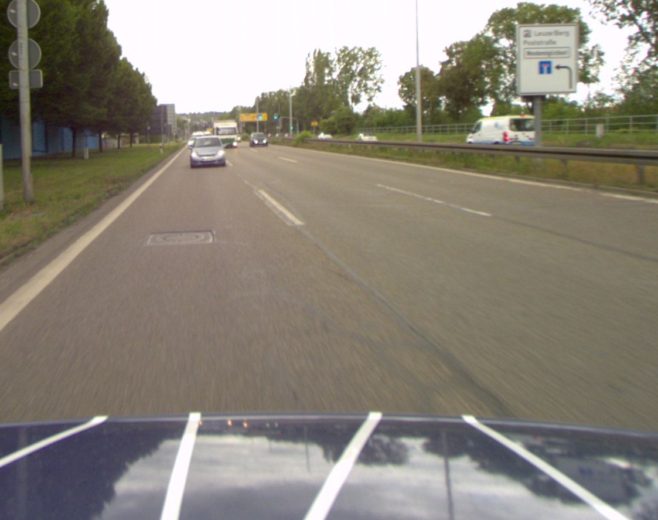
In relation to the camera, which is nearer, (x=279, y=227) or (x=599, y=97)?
(x=279, y=227)

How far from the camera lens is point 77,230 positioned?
971 centimetres

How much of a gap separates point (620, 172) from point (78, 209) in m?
12.5

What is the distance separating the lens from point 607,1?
40.8m

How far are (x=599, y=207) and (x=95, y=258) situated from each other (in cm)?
966

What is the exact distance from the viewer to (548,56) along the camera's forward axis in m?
16.3

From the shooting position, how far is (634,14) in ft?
134

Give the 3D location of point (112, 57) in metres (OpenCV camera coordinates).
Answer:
(-12.61, -11.56, 27.81)

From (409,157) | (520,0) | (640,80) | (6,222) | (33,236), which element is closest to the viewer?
(33,236)

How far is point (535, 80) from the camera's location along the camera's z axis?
16.3 meters

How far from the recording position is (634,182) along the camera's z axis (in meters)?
13.1

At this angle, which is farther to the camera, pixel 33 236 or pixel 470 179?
pixel 470 179

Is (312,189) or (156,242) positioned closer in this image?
(156,242)

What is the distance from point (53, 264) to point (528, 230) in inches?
293

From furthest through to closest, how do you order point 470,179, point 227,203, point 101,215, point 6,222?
point 470,179 > point 227,203 > point 101,215 > point 6,222

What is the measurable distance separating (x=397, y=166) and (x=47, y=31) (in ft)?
48.5

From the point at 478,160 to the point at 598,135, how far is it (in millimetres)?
32196

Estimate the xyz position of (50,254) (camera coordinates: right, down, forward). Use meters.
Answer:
(-4.32, 0.01, 7.67)

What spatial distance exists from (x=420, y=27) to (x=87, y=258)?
65.9 feet

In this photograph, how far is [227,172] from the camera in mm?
23213

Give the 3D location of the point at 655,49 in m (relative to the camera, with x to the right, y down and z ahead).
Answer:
(21.75, -14.83, 41.28)

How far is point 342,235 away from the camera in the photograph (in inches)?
367

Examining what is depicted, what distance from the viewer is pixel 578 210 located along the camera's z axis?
11.7m
